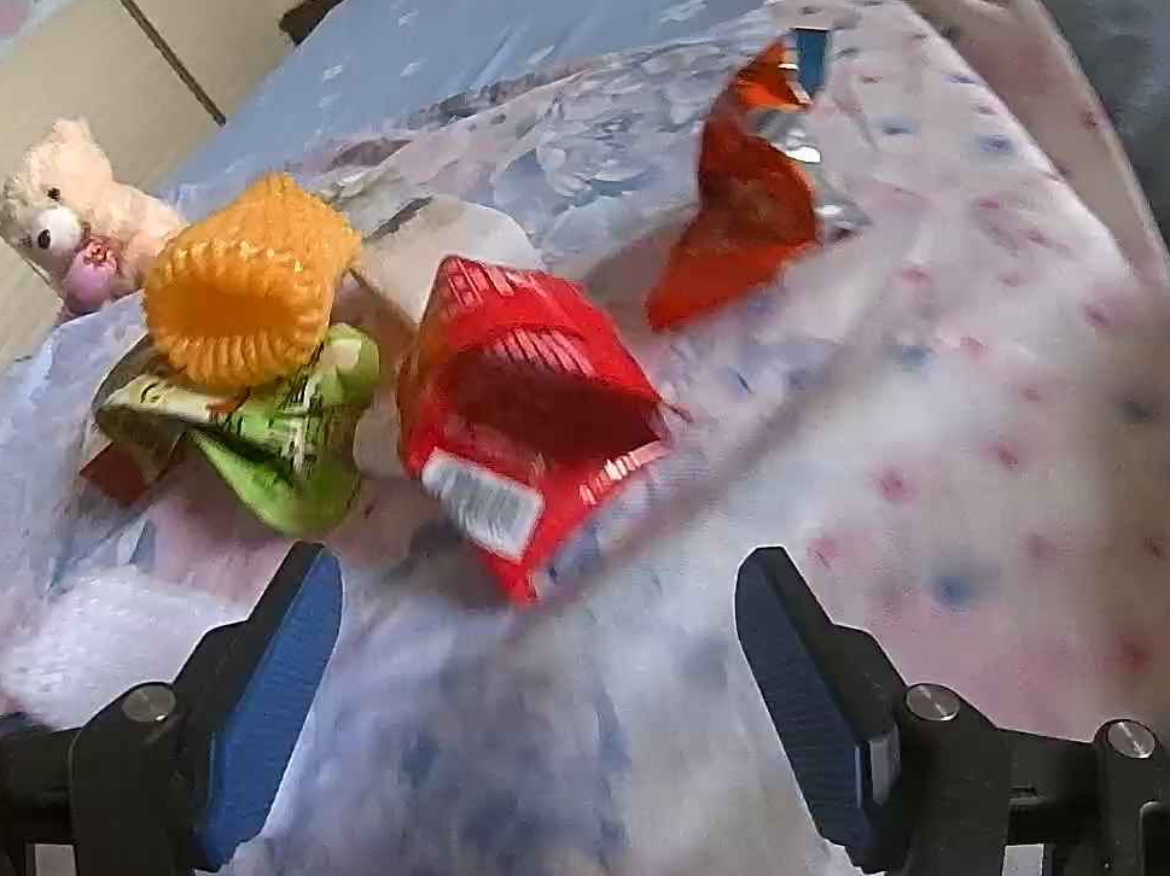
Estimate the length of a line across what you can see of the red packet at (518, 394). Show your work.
Physical size ≈ 6.2 cm
Edges: (430, 495), (596, 307)
Size in pixels = √((596 - 430)² + (495 - 307)²) = 251 px
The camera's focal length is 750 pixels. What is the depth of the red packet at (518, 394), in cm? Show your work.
Distance = focal length × physical size / size in pixels = 750 × 6.2 / 251 = 18.5 cm
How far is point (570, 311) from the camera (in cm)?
18.4
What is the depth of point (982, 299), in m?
0.160
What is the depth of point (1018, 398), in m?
0.140
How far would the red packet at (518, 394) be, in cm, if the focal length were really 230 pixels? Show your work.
Distance = focal length × physical size / size in pixels = 230 × 6.2 / 251 = 5.7 cm
